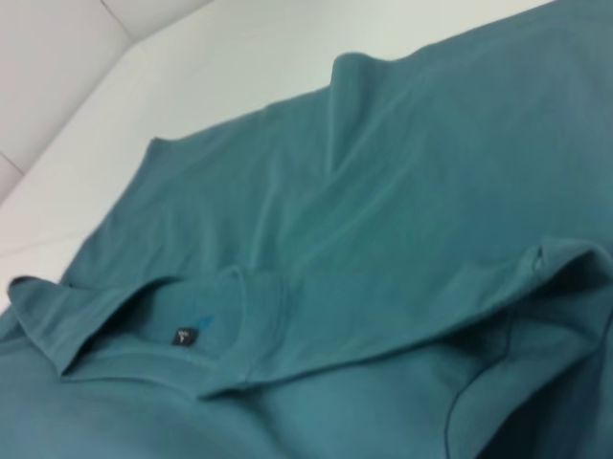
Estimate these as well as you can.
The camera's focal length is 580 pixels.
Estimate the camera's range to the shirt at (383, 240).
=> 0.357m.
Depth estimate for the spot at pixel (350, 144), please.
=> 0.451m.
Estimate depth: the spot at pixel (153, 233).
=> 0.531m.
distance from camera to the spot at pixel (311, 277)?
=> 0.366m.
